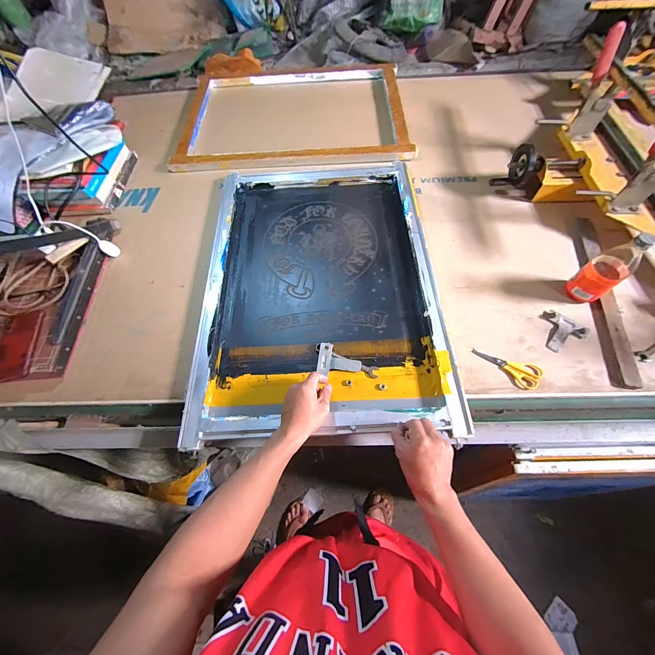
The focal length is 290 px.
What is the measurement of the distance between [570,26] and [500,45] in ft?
1.217

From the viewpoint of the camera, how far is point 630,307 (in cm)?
62.2

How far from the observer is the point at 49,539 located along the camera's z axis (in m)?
1.487

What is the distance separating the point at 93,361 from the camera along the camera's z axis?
64.5 cm

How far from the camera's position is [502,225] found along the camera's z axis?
763mm

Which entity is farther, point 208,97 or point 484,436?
point 208,97

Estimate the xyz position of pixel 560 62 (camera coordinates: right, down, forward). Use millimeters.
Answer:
(1249, -1421, 1550)

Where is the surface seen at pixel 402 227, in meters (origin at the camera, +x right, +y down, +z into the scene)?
(0.195, -0.258, 0.750)

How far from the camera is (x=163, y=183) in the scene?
928mm

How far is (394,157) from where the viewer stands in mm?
872

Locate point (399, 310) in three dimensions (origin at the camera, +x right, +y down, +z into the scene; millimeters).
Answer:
(162, -38, 655)

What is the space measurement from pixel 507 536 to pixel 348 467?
69.0 cm

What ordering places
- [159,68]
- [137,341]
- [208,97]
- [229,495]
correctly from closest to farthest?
1. [229,495]
2. [137,341]
3. [208,97]
4. [159,68]

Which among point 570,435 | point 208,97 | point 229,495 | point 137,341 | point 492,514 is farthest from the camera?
point 492,514

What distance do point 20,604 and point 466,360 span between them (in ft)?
7.620

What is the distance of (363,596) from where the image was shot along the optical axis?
1.086ft

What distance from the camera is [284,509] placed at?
1.277 metres

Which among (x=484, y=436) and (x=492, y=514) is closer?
(x=484, y=436)

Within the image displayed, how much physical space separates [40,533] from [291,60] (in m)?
2.959

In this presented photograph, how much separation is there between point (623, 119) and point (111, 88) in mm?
2300

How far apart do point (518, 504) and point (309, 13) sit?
317.2 centimetres

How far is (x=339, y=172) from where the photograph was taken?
86.0 centimetres
